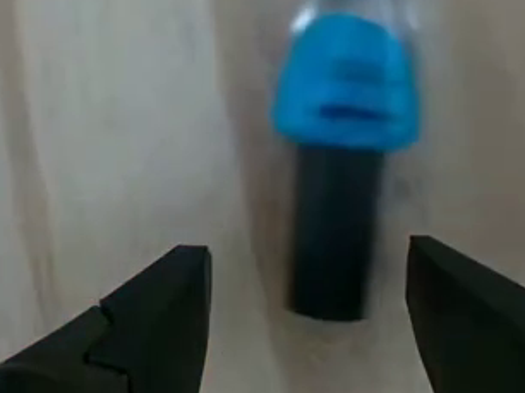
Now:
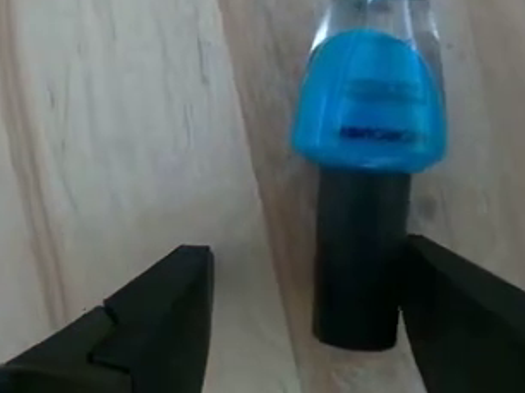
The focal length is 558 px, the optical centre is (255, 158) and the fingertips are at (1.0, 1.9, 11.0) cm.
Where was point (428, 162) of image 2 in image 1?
[403, 141]
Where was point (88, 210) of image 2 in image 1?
[76, 191]
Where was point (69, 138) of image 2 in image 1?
[61, 117]
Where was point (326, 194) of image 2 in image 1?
[304, 171]
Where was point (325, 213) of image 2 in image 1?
[303, 189]
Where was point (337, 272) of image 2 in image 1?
[313, 246]
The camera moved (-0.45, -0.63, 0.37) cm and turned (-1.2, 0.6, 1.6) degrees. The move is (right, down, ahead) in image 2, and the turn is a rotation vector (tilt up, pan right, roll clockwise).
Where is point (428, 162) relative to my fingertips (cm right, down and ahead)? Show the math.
In image 1: (403, 141)
Lens distortion: small
Without the rotation = (403, 141) rotated by (1.2, -0.6, -1.6) degrees = (396, 125)
Shift in y = 125 − 162 = -37 px
Pixels from centre = 125 − 158 = -33 px
Depth = (focal length × move down − pixels from centre × move ahead) ÷ shift = (558 × (-0.63) − (-33) × 0.37) ÷ (-37) = (-351.54 − (-12.21)) ÷ (-37) = -339.33 ÷ (-37) = 9.2 cm
Right of the camera = (x − centre x) × depth ÷ focal length = (428 − 255) × 9.2 ÷ 558 = 2.9 cm
Down from the camera = (y − centre y) × depth ÷ focal length = (162 − 158) × 9.2 ÷ 558 = 0.1 cm
Offset = (right, down, depth) − fingertips = (2.9, 0.1, 9.2) − (1.0, 1.9, 11.0) = (1.9, -1.8, -1.8) cm
Would closing now pinch that exact spot? no
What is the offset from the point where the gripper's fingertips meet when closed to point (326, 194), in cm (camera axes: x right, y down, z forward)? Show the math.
In image 1: (304, 171)
Lens distortion: small
Without the rotation = (304, 171) rotated by (1.2, -0.6, -1.6) degrees = (298, 158)
Shift in y = 158 − 194 = -36 px
Pixels from centre = 158 − 158 = 0 px
Depth = (focal length × move down − pixels from centre × move ahead) ÷ shift = (558 × (-0.63) − 0 × 0.37) ÷ (-36) = (-351.54 − 0) ÷ (-36) = -351.54 ÷ (-36) = 9.8 cm
Right of the camera = (x − centre x) × depth ÷ focal length = (326 − 255) × 9.8 ÷ 558 = 1.2 cm
Down from the camera = (y − centre y) × depth ÷ focal length = (194 − 158) × 9.8 ÷ 558 = 0.6 cm
Offset = (right, down, depth) − fingertips = (1.2, 0.6, 9.8) − (1.0, 1.9, 11.0) = (0.2, -1.3, -1.2) cm
Would closing now pinch that exact spot? maybe
